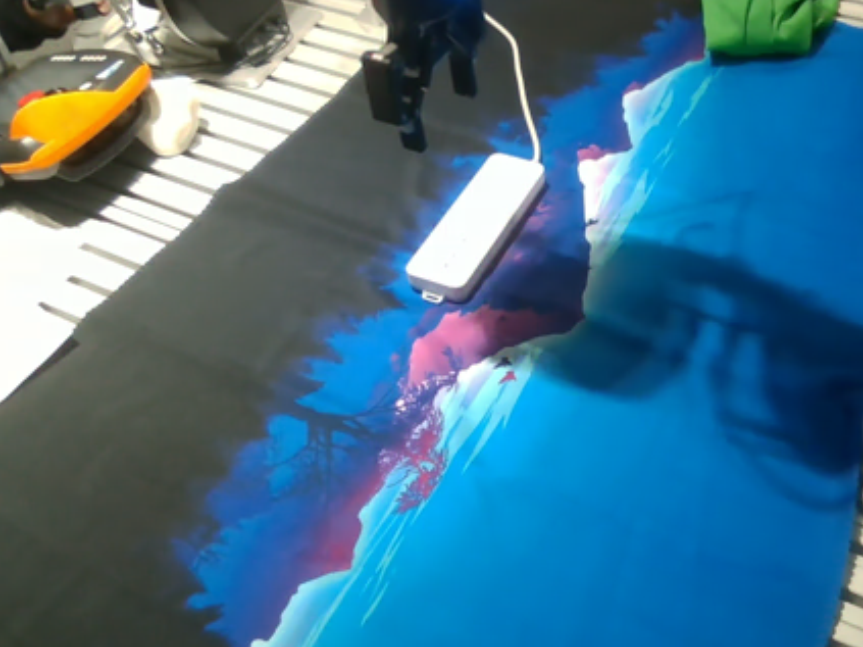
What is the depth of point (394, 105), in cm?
73.7
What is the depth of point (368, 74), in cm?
72.7
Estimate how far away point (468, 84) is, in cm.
84.3
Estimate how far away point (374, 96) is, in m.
0.742
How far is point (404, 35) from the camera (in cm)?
72.6
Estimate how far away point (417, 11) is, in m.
0.710
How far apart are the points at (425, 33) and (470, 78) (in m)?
0.096
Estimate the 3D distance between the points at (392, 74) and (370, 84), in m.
0.024
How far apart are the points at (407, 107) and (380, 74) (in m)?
0.044
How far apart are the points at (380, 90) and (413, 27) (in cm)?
5.5
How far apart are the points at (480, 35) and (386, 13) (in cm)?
12.2
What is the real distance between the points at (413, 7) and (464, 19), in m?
0.125
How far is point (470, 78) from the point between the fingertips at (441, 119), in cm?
4.6
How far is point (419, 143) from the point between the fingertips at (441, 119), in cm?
4.8
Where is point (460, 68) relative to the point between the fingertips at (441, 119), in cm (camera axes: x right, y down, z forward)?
1.6, -4.6, 0.5
